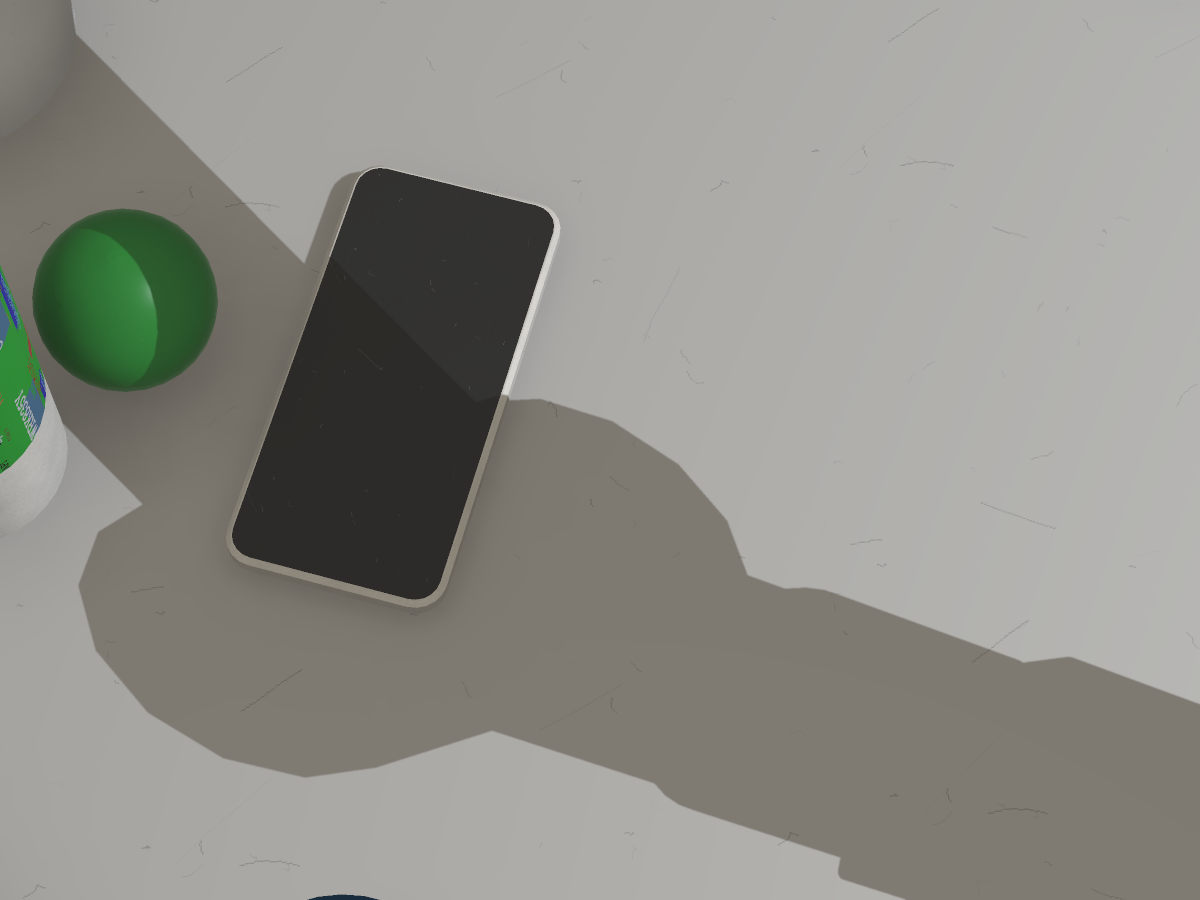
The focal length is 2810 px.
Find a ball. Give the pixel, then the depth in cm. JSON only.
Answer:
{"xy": [125, 300], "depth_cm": 84.4}

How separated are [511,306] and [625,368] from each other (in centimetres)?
4.1

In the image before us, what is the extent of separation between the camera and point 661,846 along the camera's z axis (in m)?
0.831

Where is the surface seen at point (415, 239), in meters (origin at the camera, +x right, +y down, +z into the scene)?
(-0.059, -0.068, 0.905)

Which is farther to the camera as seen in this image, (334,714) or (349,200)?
(349,200)

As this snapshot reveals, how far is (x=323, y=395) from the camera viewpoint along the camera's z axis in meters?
0.882

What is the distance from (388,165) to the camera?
0.925 meters

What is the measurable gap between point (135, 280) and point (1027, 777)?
306mm

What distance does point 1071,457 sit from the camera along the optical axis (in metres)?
0.883

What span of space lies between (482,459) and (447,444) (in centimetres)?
1.2

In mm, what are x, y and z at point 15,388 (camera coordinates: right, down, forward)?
(-168, -18, 811)

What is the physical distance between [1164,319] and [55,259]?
1.150 feet

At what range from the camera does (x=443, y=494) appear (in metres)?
0.868

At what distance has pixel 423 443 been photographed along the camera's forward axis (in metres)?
0.875

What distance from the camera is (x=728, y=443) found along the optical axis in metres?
0.885

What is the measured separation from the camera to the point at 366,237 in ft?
2.969
